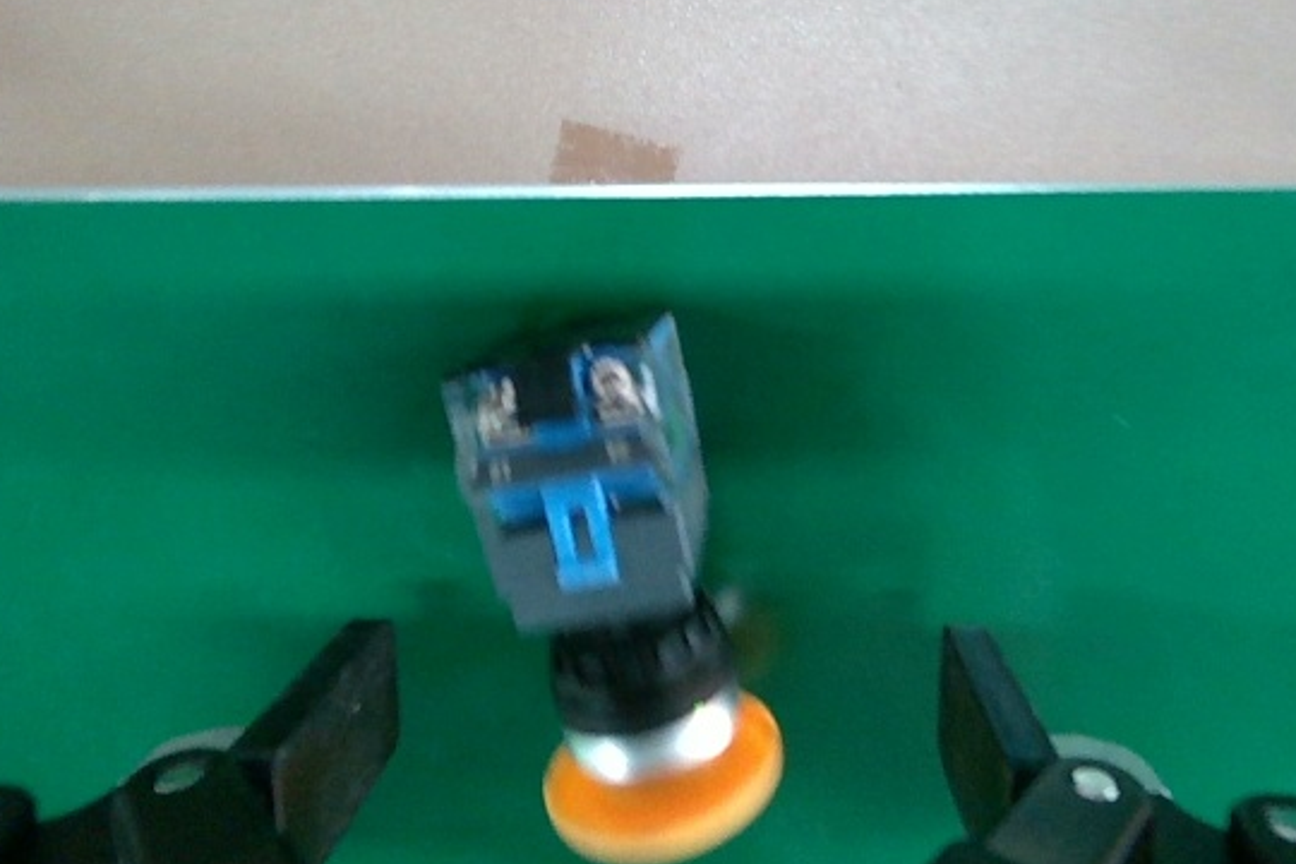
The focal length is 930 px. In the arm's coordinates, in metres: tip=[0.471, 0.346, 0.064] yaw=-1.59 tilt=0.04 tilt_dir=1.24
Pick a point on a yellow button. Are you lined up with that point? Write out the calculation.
Yellow button: at (584, 498)
Spot straight below the gripper: (676, 649)
Error right in the image ≈ -0.011 m
Error up in the image ≈ 0.036 m
Image right, in the arm's axes = (cos(yaw), sin(yaw)) = (cos(-1.59), sin(-1.59)) = (-0.019, -1.000)
Image up, in the arm's axes = (-sin(yaw), cos(yaw)) = (1.000, -0.019)
Move = error right × image right + error up × image up = -0.011 × (-0.019, -1.000) + 0.036 × (1.000, -0.019) = (0.036, 0.010) m
New position = tip + move = (0.471, 0.346) + (0.036, 0.010) = (0.507, 0.356) m
Length of the move = √(0.036² + 0.010²) = 0.037 m
Lined up (within 0.02 m)? 0.037 ≥ 0.02, so no
